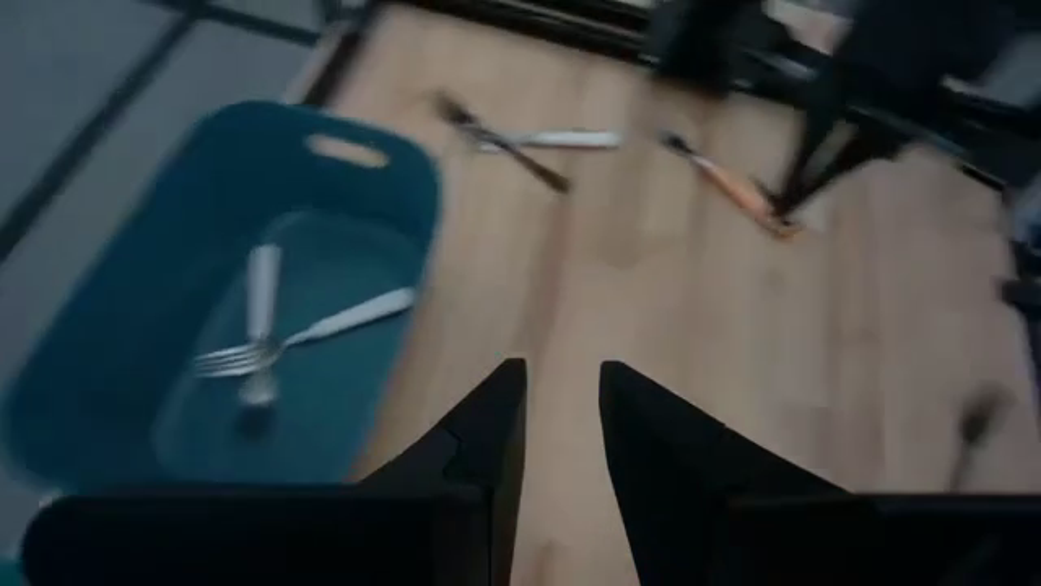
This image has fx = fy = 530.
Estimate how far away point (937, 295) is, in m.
0.513
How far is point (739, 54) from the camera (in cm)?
56.6
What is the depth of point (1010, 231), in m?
0.556
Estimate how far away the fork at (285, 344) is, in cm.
40.3
